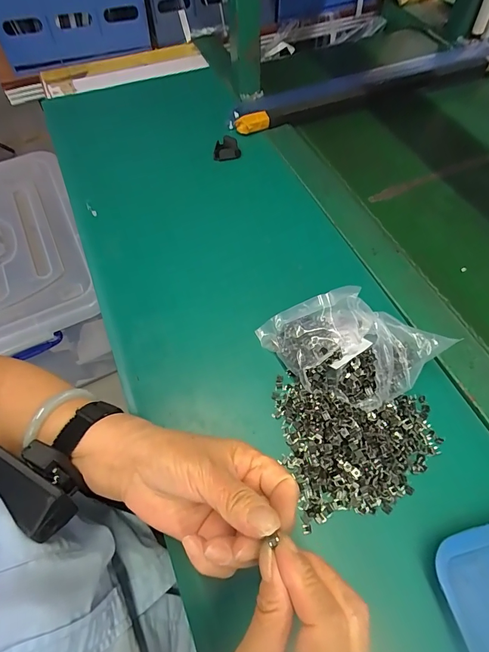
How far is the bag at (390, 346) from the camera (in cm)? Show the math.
Edge pixels: (256, 331), (457, 342)
Real size ~ 18.7 cm
Size in pixels = sqrt((457 - 256)**2 + (342 - 331)**2) = 201 px
Focal length ~ 360 px
Distance from the camera = focal length * real size / size in pixels = 360 * 18.7 / 201 = 33.5 cm
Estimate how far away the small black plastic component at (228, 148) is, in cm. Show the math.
Edge pixels: (213, 151), (241, 151)
Real size ~ 4.1 cm
Size in pixels = 241 - 213 = 28 px
Distance from the camera = focal length * real size / size in pixels = 360 * 4.1 / 28 = 52.7 cm
